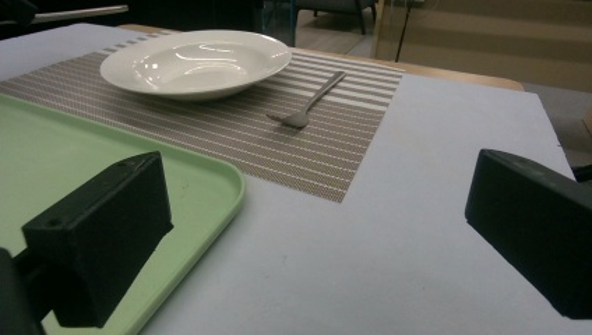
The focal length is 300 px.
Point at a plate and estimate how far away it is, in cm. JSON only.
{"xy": [194, 66], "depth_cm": 40.4}
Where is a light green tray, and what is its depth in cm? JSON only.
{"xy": [57, 147], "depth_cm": 26.0}
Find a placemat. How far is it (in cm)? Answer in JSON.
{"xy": [307, 159], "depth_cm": 25.6}
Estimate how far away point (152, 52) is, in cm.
38.9
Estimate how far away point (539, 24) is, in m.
1.215
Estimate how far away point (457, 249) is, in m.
0.184
